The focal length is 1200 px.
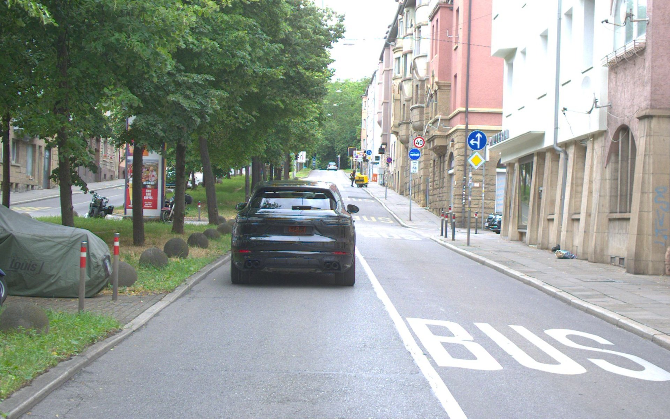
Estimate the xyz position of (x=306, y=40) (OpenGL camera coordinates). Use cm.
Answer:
(-69, 435, -3180)

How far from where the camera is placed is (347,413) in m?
8.22

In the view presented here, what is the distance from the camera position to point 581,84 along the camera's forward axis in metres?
30.1

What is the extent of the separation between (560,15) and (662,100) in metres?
10.5

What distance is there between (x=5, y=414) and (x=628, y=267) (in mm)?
20026

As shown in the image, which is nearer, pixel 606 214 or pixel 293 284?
pixel 293 284

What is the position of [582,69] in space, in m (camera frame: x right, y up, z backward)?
(6.49, 3.51, -31.14)

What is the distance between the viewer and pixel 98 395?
8880mm

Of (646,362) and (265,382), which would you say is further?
(646,362)

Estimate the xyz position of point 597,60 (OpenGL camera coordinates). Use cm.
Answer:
(637, 346, -2880)

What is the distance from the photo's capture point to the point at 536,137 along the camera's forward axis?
35.8 meters

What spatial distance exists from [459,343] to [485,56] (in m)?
44.9

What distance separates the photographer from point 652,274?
23.4 meters

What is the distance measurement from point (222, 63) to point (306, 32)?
8.15m

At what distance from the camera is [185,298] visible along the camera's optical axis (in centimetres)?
1617

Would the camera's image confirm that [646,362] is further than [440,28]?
No

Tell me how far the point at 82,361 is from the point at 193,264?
10.9m

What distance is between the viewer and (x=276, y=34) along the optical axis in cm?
2835

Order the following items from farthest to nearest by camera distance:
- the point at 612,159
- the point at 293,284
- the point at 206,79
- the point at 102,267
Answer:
the point at 612,159 > the point at 206,79 > the point at 293,284 > the point at 102,267

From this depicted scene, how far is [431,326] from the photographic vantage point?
13733mm

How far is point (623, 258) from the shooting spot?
2637cm

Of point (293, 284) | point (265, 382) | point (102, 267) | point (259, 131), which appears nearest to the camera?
point (265, 382)

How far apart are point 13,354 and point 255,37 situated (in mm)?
15141
